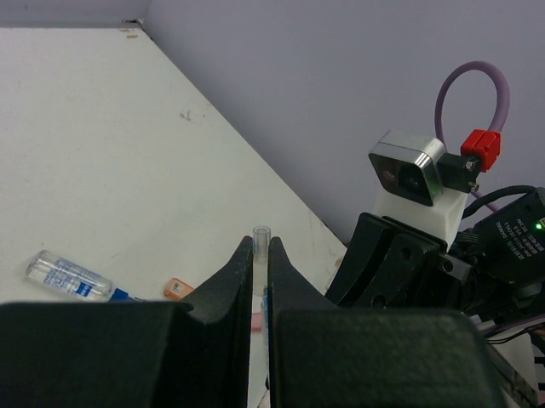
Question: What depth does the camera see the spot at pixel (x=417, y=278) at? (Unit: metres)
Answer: 0.196

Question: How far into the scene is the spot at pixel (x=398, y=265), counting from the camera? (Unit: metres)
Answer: 0.197

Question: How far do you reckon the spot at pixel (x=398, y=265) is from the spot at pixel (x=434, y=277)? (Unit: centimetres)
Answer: 3.0

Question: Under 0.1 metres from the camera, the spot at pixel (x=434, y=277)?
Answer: No.

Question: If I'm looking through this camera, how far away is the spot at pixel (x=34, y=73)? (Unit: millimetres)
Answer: 523

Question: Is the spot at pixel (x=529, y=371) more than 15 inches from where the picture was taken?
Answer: Yes.

